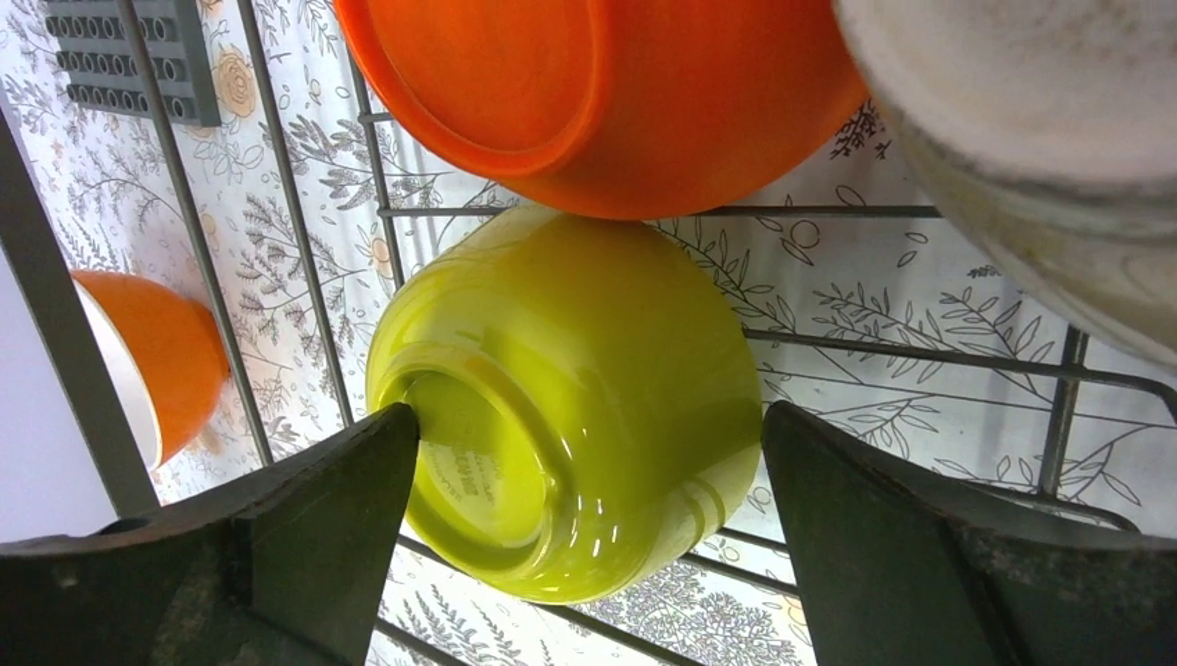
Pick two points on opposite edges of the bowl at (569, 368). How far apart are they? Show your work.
True size: about 8.6 cm
Edge pixels: (452, 249), (670, 559)
Apparent size = sqrt((670 - 452)^2 + (559 - 249)^2) = 379 px
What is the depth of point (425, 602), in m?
0.330
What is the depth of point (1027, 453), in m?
0.143
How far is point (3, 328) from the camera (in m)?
0.143
